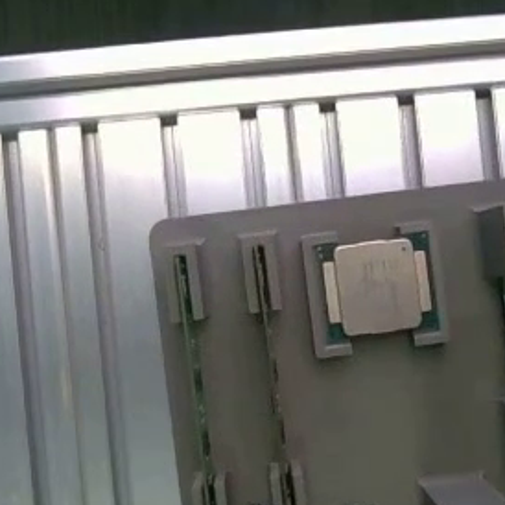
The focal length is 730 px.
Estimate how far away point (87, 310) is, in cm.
35.9
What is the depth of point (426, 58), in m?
0.373
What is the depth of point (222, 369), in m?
0.351
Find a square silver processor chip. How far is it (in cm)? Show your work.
Location: (378, 288)
Edges: (373, 241), (383, 333)
Apparent size = √((383 - 373)² + (333 - 241)²) = 93 px
Actual size ≈ 4.3 cm
Distance = focal length · actual size / apparent size = 730 · 4.3 / 93 = 33.8 cm
